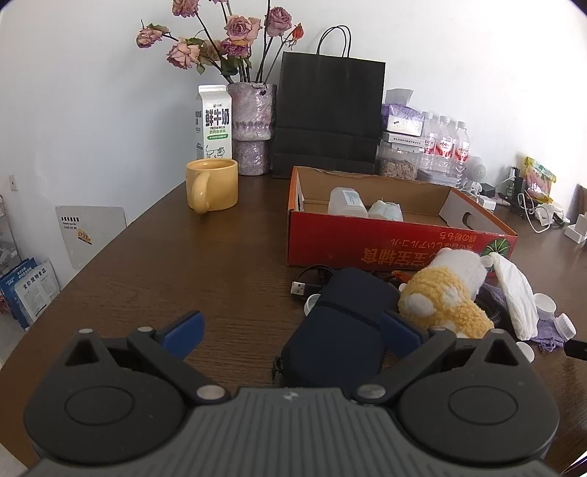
Is the point at (461, 288) nearer to the point the photo was taken from than the point at (369, 25)?
=> Yes.
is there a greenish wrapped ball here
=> No.
Locate any box with one point.
=> (367, 250)
Which is further off, the purple vase or the point at (506, 251)?
=> The purple vase.
